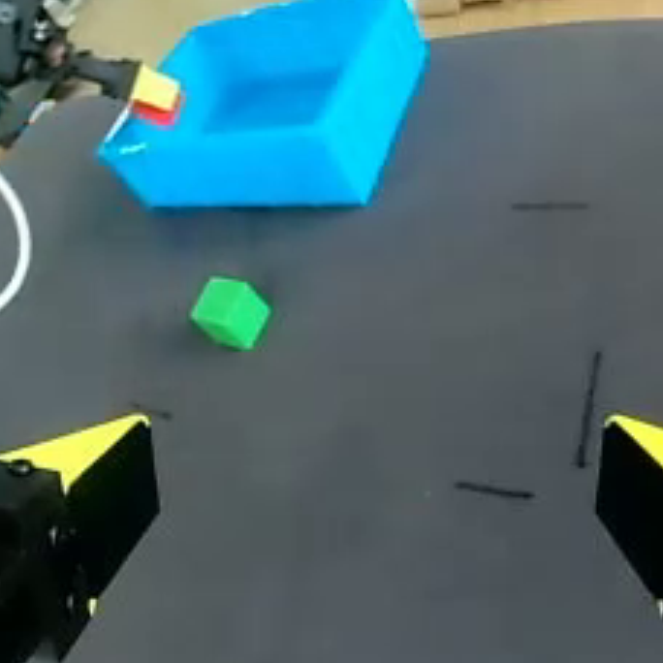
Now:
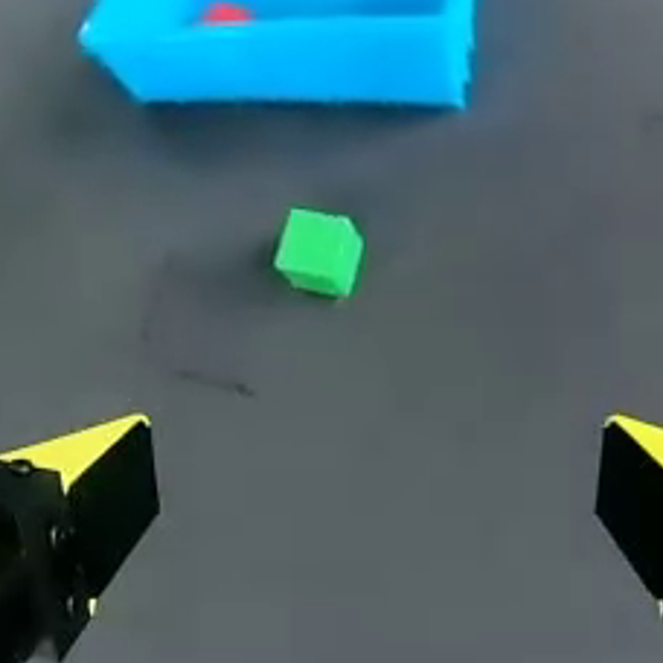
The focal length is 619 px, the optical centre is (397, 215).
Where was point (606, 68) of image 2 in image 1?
[494, 162]
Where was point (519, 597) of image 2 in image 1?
[322, 610]
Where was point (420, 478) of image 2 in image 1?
[267, 494]
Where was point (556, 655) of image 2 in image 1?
out of view
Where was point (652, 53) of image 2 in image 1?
[540, 145]
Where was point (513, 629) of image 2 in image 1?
[313, 640]
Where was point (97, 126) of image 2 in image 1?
[118, 224]
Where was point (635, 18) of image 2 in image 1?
[532, 117]
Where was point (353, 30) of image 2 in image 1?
[262, 138]
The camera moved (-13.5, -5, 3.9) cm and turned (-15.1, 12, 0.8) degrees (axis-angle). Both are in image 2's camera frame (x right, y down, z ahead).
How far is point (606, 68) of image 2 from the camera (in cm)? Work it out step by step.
Same point in image 1: (494, 162)
Lens distortion: too large to triangulate
Depth ≈ 32.3 cm
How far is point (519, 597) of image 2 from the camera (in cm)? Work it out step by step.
Same point in image 1: (322, 610)
Lens distortion: too large to triangulate
Depth ≈ 22.2 cm
